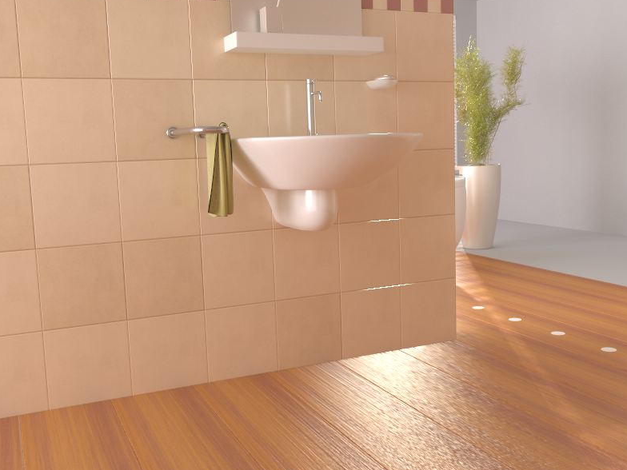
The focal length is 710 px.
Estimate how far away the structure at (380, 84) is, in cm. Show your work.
Edges: (366, 82), (397, 82)
Physical size ~ 11.8 cm
Size in pixels = 397 - 366 = 31 px
Distance from the camera = focal length * physical size / size in pixels = 710 * 11.8 / 31 = 270.3 cm
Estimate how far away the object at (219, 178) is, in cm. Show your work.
Edges: (219, 133), (221, 216)
Physical size ~ 27.1 cm
Size in pixels = sqrt((221 - 219)**2 + (216 - 133)**2) = 83 px
Distance from the camera = focal length * physical size / size in pixels = 710 * 27.1 / 83 = 231.8 cm
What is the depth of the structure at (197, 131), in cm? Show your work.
Edges: (166, 133), (229, 131)
Physical size ~ 20.1 cm
Size in pixels = sqrt((229 - 166)**2 + (133 - 131)**2) = 63 px
Distance from the camera = focal length * physical size / size in pixels = 710 * 20.1 / 63 = 226.5 cm
